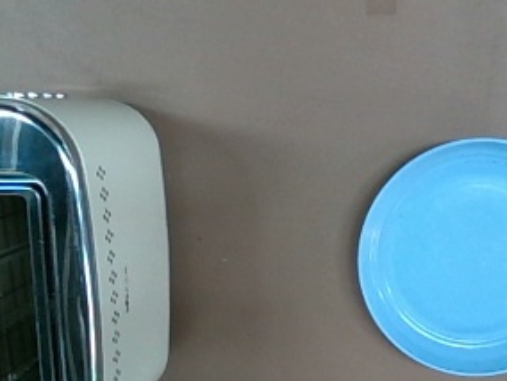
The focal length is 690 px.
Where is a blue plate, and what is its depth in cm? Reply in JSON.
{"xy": [481, 238], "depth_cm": 57.6}
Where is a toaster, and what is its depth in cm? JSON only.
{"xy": [43, 185], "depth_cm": 39.0}
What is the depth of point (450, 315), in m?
0.587
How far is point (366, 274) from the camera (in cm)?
56.7
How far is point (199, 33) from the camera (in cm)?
55.1
